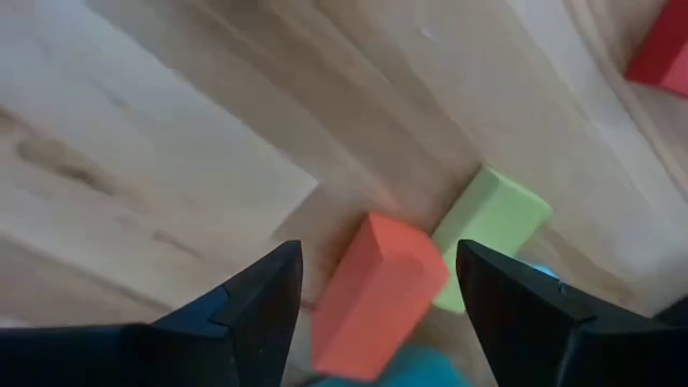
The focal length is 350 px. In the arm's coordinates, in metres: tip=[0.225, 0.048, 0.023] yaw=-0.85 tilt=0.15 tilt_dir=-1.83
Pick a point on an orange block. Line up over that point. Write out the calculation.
Orange block: at (375, 289)
Spot straight below the gripper: (370, 197)
Error right in the picture ≈ -0.002 m
Error up in the picture ≈ -0.022 m
Picture right, in the arm's axes = (cos(yaw), sin(yaw)) = (cos(-0.85), sin(-0.85)) = (0.660, -0.751)
Picture up, in the arm's axes = (-sin(yaw), cos(yaw)) = (0.751, 0.660)
Move = error right × picture right + error up × picture up = -0.002 × (0.660, -0.751) + (-0.022) × (0.751, 0.660) = (-0.018, -0.013) m
Goal = tip + move = (0.225, 0.048) + (-0.018, -0.013) = (0.207, 0.035) m
Length of the move = √((-0.018)² + (-0.013)²) = 0.022 m
Lined up to begin with (within 0.02 m)? 0.022 ≥ 0.02, so no
